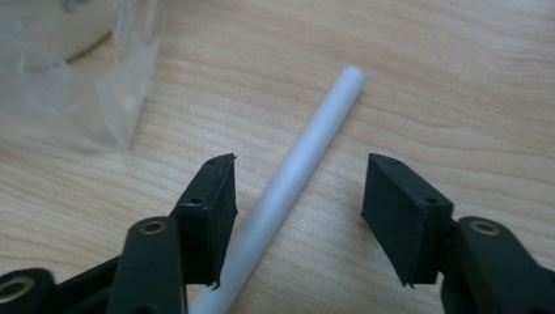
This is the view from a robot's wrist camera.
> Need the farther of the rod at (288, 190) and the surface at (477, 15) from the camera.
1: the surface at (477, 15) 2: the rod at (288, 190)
1
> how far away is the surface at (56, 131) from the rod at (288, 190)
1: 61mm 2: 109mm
2
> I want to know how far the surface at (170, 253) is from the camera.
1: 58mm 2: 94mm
1
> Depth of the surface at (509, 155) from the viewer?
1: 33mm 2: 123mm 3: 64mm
2
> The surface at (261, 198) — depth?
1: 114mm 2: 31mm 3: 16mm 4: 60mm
1
